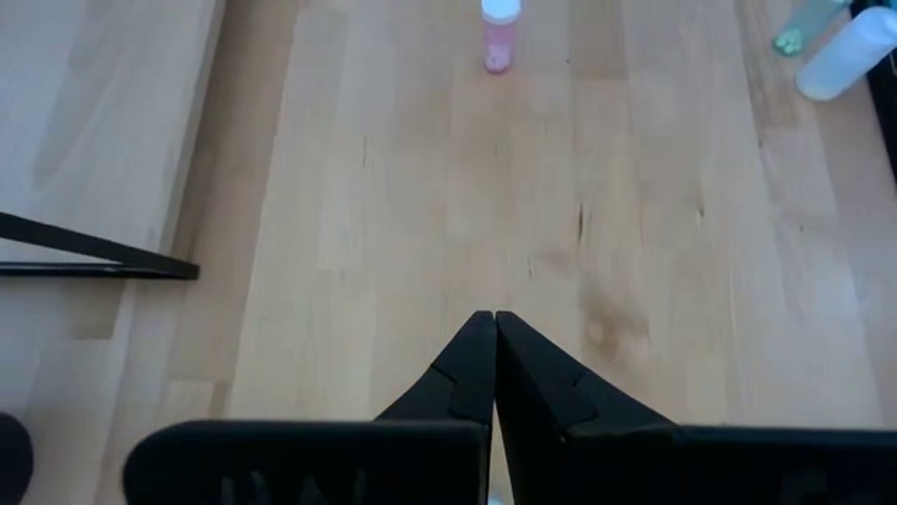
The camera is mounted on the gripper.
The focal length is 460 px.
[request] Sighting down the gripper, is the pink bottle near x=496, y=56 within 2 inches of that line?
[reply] no
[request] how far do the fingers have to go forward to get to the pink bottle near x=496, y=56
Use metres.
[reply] 0.293 metres
